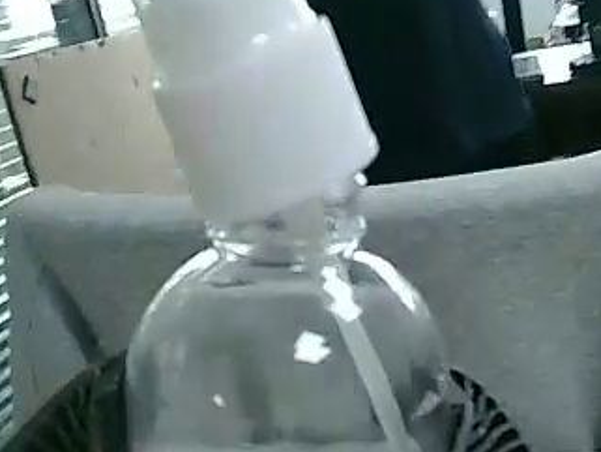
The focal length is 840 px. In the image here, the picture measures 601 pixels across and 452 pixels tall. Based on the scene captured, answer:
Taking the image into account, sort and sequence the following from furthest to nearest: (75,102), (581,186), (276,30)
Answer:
(75,102), (581,186), (276,30)

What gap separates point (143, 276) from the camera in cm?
54.8

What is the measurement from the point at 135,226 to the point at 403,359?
17.31 inches

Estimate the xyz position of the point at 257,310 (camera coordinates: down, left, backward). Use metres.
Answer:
(0.011, 0.006, -0.111)

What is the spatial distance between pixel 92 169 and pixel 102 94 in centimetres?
10.8

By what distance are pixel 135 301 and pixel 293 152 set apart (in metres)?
0.467

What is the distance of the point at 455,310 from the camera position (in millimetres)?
504

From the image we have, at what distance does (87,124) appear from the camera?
996mm

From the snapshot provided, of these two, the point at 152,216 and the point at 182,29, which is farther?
the point at 152,216

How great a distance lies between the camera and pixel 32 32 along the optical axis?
1283 mm

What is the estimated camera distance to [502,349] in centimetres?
50.8

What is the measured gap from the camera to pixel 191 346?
114mm

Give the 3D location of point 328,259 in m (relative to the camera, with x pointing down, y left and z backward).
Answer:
(0.005, -0.004, -0.113)

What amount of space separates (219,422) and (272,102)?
4.3 cm

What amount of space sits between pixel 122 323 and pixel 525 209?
0.274 m

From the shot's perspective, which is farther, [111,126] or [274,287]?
[111,126]

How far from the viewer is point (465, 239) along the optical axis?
1.601 ft

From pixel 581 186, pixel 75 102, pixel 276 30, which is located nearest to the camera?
pixel 276 30

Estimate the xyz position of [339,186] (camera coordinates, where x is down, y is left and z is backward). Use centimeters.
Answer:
(-0.5, -0.5, -11.0)

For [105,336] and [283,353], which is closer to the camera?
[283,353]

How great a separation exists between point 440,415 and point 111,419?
0.045 m

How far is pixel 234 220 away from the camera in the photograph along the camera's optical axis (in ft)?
0.364

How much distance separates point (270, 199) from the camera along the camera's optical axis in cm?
10.8
